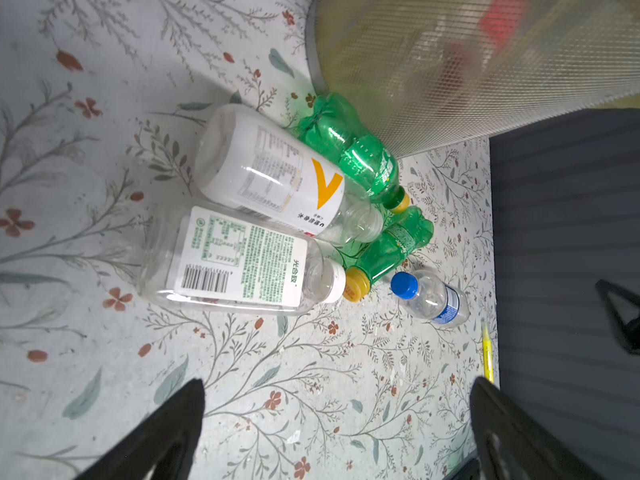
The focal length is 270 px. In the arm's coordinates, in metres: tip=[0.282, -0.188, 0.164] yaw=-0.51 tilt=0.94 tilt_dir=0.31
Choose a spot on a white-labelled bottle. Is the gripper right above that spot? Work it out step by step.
White-labelled bottle: pixel (259, 172)
Spot straight below the gripper: (195, 339)
Offset right in the image ~ 0.011 m
Offset up in the image ~ 0.105 m
Image right, in the arm's axes = (cos(yaw), sin(yaw)) = (cos(-0.51), sin(-0.51)) = (0.873, -0.488)
Image up, in the arm's axes = (-sin(yaw), cos(yaw)) = (0.488, 0.873)
Move = offset right * image right + offset up * image up = 0.011 * (0.873, -0.488) + 0.105 * (0.488, 0.873) = (0.061, 0.086) m
Goal = tip + move = (0.282, -0.188) + (0.061, 0.086) = (0.343, -0.102) m
Distance to move = sqrt(0.061**2 + 0.086**2) = 0.105 m
Lined up (within 0.02 m)? 0.105 >= 0.02, so no
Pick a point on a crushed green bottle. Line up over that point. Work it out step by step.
Crushed green bottle: pixel (409, 232)
Spot straight below the gripper: (195, 339)
Offset right in the image ~ 0.203 m
Offset up in the image ~ 0.093 m
Image right, in the arm's axes = (cos(yaw), sin(yaw)) = (cos(-0.51), sin(-0.51)) = (0.873, -0.488)
Image up, in the arm's axes = (-sin(yaw), cos(yaw)) = (0.488, 0.873)
Move = offset right * image right + offset up * image up = 0.203 * (0.873, -0.488) + 0.093 * (0.488, 0.873) = (0.223, -0.018) m
Goal = tip + move = (0.282, -0.188) + (0.223, -0.018) = (0.505, -0.206) m
Distance to move = sqrt(0.223**2 + (-0.018)**2) = 0.224 m
Lined up before moving (within 0.02 m)? 0.224 >= 0.02, so no
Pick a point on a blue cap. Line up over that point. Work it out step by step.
Blue cap: pixel (403, 281)
Spot straight below the gripper: (195, 339)
Offset right in the image ~ 0.224 m
Offset up in the image ~ 0.043 m
Image right, in the arm's axes = (cos(yaw), sin(yaw)) = (cos(-0.51), sin(-0.51)) = (0.873, -0.488)
Image up, in the arm's axes = (-sin(yaw), cos(yaw)) = (0.488, 0.873)
Move = offset right * image right + offset up * image up = 0.224 * (0.873, -0.488) + 0.043 * (0.488, 0.873) = (0.217, -0.072) m
Goal = tip + move = (0.282, -0.188) + (0.217, -0.072) = (0.499, -0.260) m
Distance to move = sqrt(0.217**2 + (-0.072)**2) = 0.229 m
Lined up before moving (within 0.02 m)? 0.229 >= 0.02, so no
